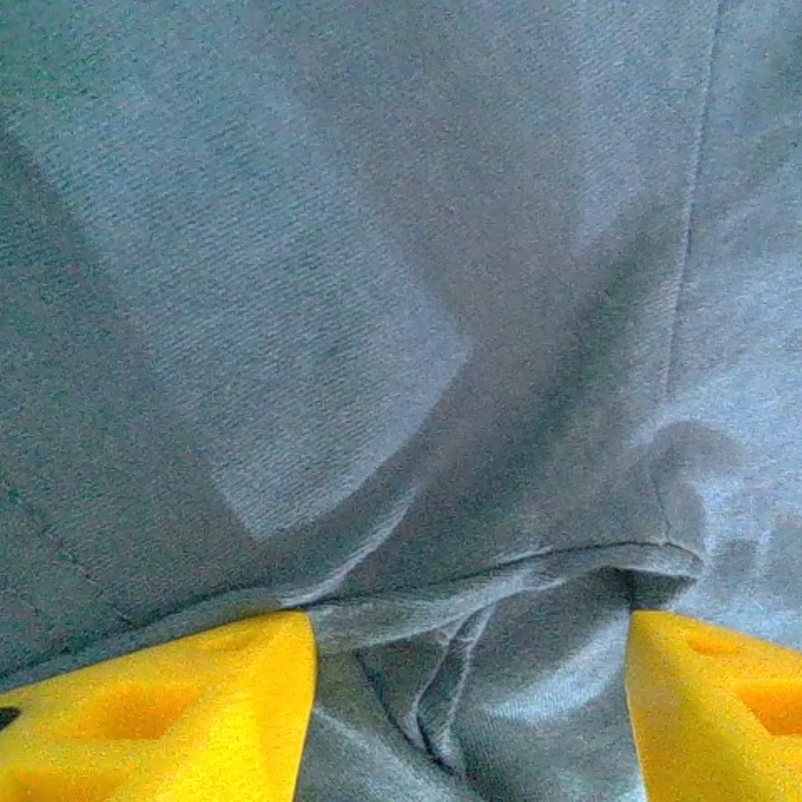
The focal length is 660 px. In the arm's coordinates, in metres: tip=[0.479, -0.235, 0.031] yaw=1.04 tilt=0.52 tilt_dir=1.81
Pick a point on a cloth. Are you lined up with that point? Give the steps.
Cloth: at (470, 333)
Going straight down, the gripper lands at: (450, 629)
Gap right in the picture ~ 0.004 m
Gap up in the picture ~ 0.045 m
Picture right, in the arm's axes = (cos(yaw), sin(yaw)) = (cos(1.04), sin(1.04)) = (0.506, 0.862)
Picture up, in the arm's axes = (-sin(yaw), cos(yaw)) = (-0.862, 0.506)
Move = gap right * picture right + gap up * picture up = 0.004 * (0.506, 0.862) + 0.045 * (-0.862, 0.506) = (-0.037, 0.026) m
Target = tip + move = (0.479, -0.235) + (-0.037, 0.026) = (0.442, -0.209) m
Distance to move = sqrt((-0.037)**2 + 0.026**2) = 0.045 m
Lined up (within 0.02 m)? 0.045 >= 0.02, so no
